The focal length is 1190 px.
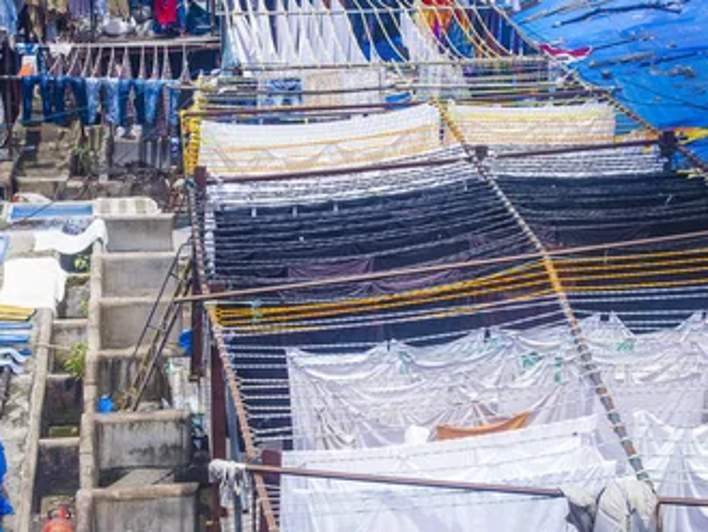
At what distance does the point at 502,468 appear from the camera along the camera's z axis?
34.5 feet

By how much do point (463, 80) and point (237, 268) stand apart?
311 inches

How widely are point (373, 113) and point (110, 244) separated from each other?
23.8 feet

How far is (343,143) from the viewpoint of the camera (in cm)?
1741

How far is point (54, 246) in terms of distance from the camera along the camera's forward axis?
2248 cm

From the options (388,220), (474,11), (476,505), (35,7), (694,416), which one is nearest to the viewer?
(476,505)

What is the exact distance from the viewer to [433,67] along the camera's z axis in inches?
861

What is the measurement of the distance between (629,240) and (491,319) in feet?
6.09

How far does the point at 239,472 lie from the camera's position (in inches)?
390

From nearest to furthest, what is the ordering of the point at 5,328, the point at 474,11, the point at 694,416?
the point at 694,416 < the point at 5,328 < the point at 474,11

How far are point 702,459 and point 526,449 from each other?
1.53m

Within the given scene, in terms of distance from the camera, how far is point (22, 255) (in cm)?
2228

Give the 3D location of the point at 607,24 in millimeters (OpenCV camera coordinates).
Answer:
(5441, -5165, 25471)

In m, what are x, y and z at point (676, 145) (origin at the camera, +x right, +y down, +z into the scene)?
(4.29, -1.60, 15.83)

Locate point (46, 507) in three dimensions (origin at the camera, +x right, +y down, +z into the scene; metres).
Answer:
(-4.55, 3.56, 17.67)

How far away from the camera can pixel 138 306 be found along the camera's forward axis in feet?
68.1

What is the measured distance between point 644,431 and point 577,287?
2663 millimetres

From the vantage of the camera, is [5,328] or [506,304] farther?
[5,328]

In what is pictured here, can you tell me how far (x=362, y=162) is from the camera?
1728cm

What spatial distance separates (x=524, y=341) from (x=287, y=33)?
42.4ft

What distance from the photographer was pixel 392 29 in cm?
2489

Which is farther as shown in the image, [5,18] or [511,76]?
[5,18]

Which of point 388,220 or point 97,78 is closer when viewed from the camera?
point 388,220
